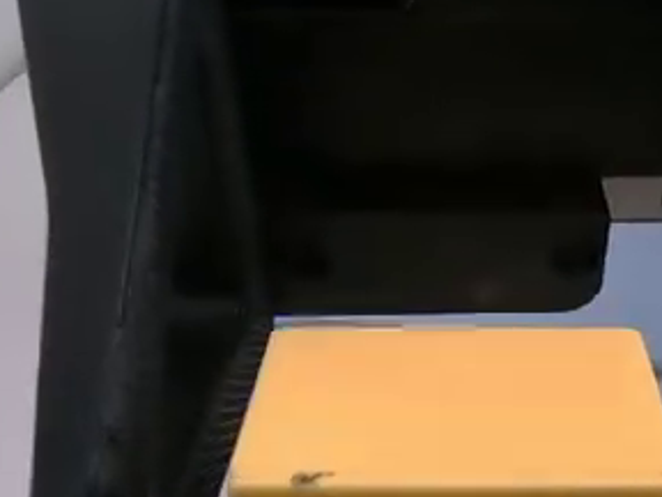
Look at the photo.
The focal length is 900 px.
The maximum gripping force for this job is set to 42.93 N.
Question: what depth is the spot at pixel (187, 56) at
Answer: Approximately 9.2 centimeters.

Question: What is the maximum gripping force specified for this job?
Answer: 42.93 N

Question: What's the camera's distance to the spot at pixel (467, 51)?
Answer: Approximately 11.4 centimeters.

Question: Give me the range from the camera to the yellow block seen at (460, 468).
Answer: Approximately 6.1 centimeters.

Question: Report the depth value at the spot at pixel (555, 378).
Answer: Approximately 6.9 centimeters.

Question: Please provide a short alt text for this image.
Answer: A close-up view of a yellow-orange block beneath a black gripper structure.

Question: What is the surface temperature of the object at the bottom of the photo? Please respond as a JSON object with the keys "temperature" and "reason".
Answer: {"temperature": null, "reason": "The temperature of the object cannot be determined from a photo."}

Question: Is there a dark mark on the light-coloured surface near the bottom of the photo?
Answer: Yes, a small dark mark is visible on that surface.

